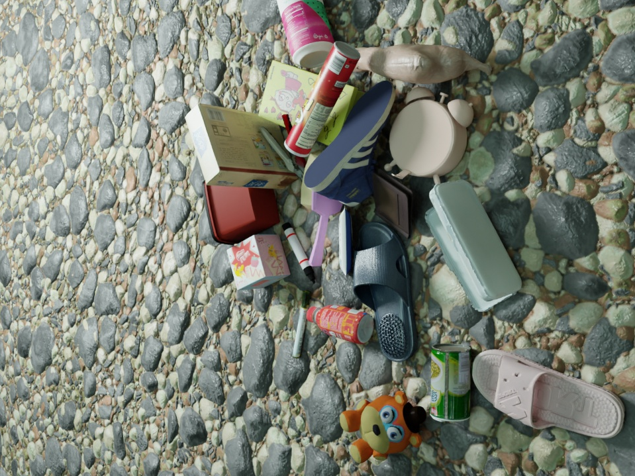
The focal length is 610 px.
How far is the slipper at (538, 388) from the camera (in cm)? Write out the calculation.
Edge pixels: (472, 371), (621, 428)
True span across the line of sight ≈ 24.7 cm
Span in pixels = √((621 - 472)² + (428 - 371)²) = 160 px
Distance = focal length · true span / span in pixels = 610 · 24.7 / 160 = 94.2 cm
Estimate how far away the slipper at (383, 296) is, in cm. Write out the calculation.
Edge pixels: (376, 221), (390, 360)
True span across the line of sight ≈ 25.2 cm
Span in pixels = √((390 - 376)² + (360 - 221)²) = 140 px
Distance = focal length · true span / span in pixels = 610 · 25.2 / 140 = 109.8 cm
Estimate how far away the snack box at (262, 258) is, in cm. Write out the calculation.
Edge pixels: (231, 270), (285, 254)
True span across the line of sight ≈ 11.9 cm
Span in pixels = √((285 - 231)² + (270 - 254)²) = 56 px
Distance = focal length · true span / span in pixels = 610 · 11.9 / 56 = 129.6 cm
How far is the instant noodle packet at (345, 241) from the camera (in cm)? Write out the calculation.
Edge pixels: (344, 208), (346, 275)
True span across the line of sight ≈ 12.7 cm
Span in pixels = √((346 - 344)² + (275 - 208)²) = 67 px
Distance = focal length · true span / span in pixels = 610 · 12.7 / 67 = 115.6 cm
